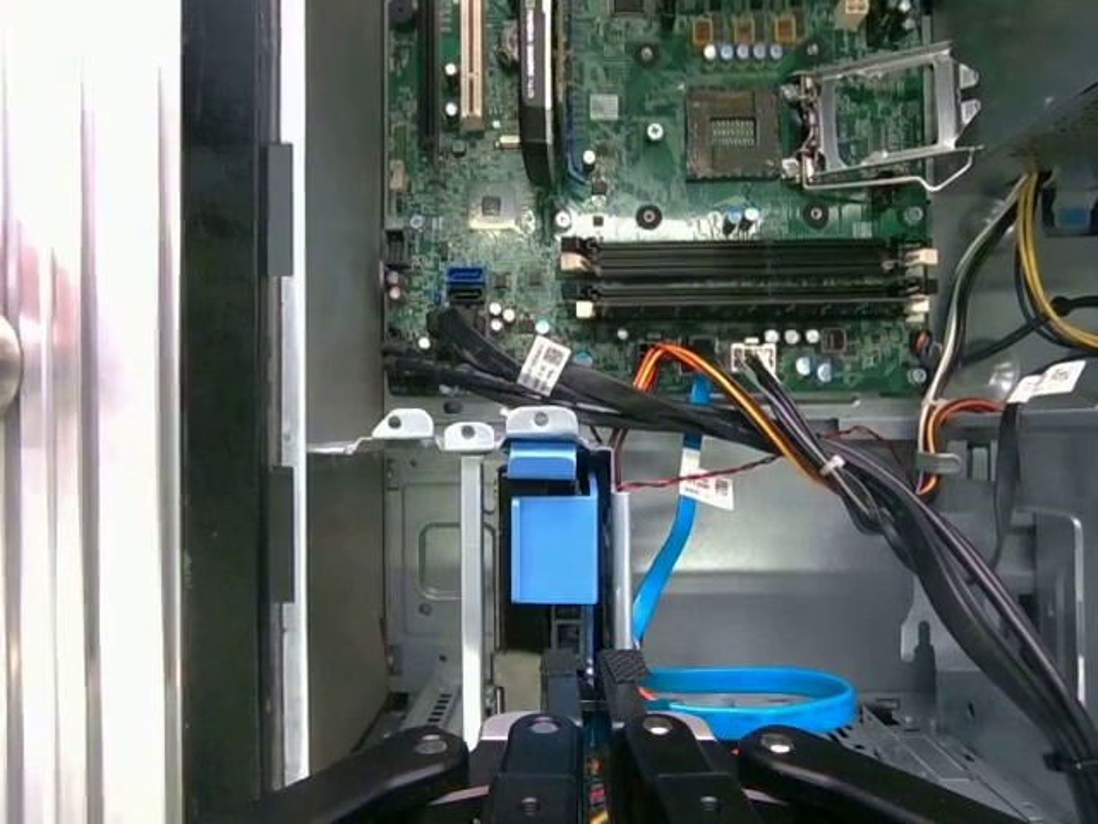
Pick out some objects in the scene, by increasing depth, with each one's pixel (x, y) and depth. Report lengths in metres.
- blue plastic bracket: [555, 538], 0.167 m
- blue flat cable: [829, 704], 0.174 m
- blue flat cable: [656, 579], 0.254 m
- yellow cable: [1026, 246], 0.277 m
- metal CPU socket bracket: [819, 163], 0.301 m
- green motherboard: [604, 179], 0.308 m

